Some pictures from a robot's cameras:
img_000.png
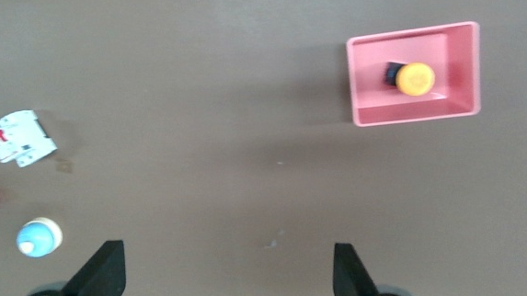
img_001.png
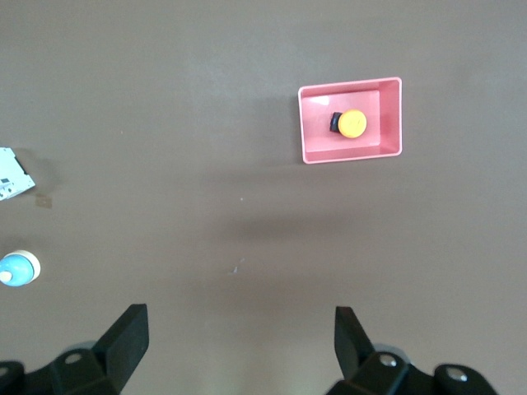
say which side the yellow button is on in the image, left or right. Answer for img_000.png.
Right
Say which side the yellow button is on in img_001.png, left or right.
Right
